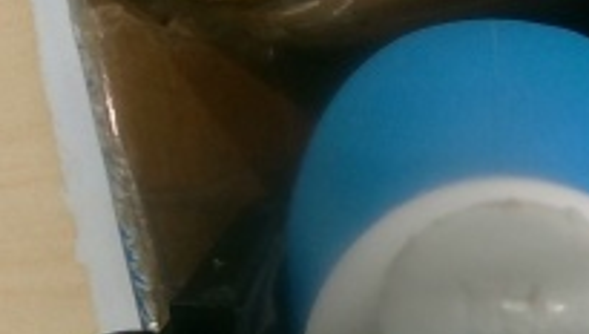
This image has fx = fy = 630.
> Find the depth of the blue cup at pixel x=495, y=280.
5.8 cm.
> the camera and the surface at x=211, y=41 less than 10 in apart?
Yes.
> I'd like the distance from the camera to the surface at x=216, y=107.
13.3 cm.
